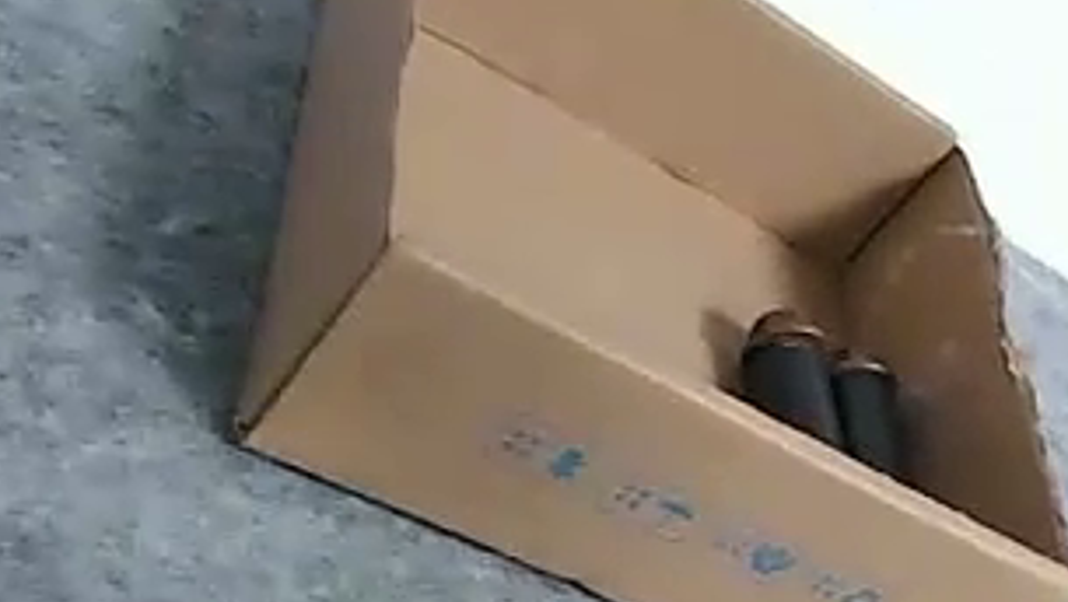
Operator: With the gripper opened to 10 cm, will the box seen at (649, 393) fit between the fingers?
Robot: No.
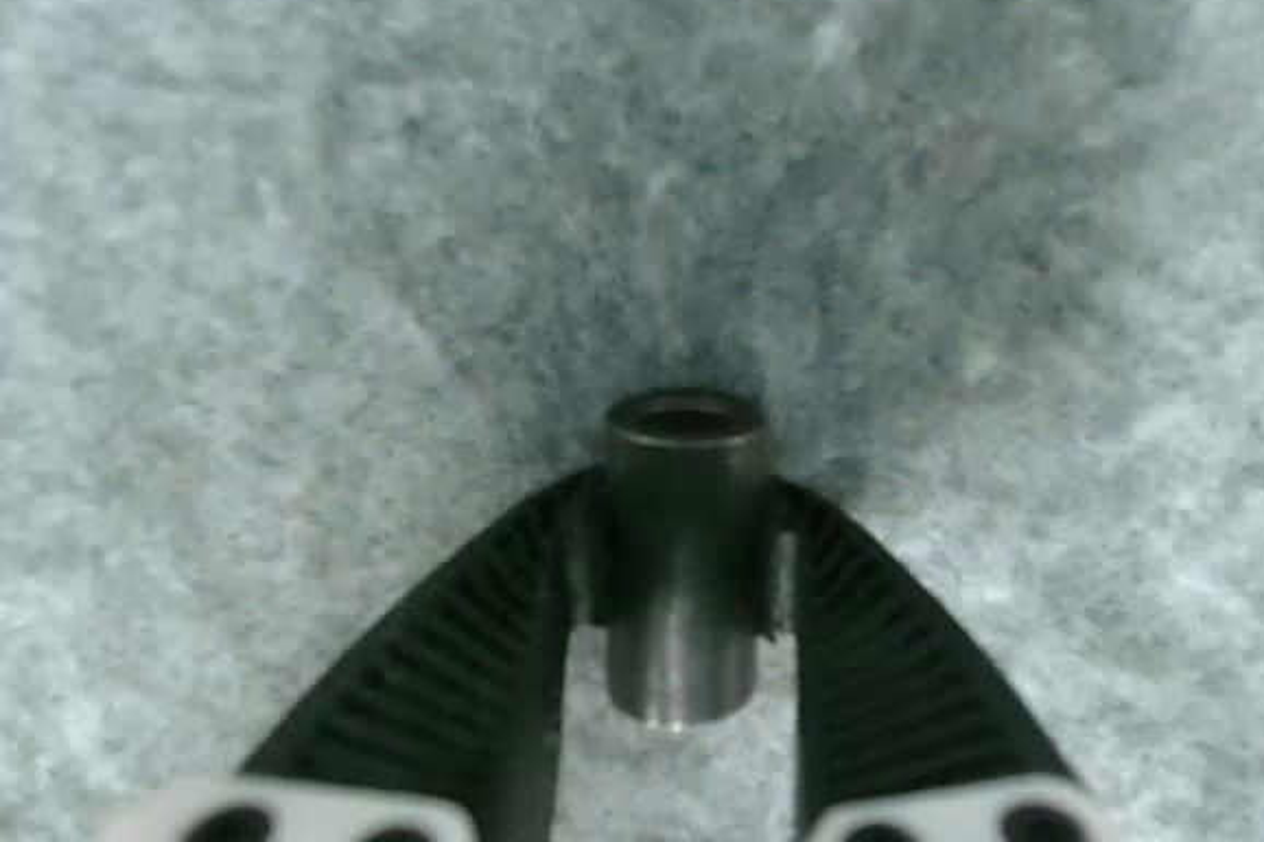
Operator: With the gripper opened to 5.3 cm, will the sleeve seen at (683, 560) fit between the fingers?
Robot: Yes.
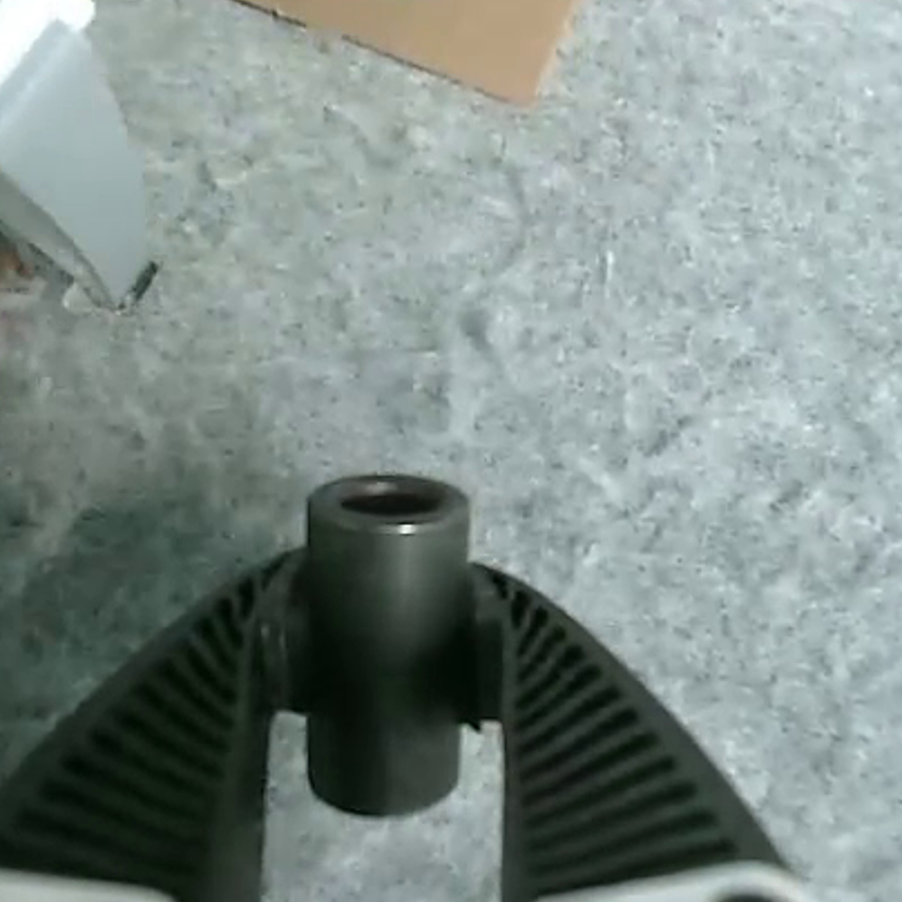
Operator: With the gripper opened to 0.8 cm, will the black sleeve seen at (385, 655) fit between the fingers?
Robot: No.
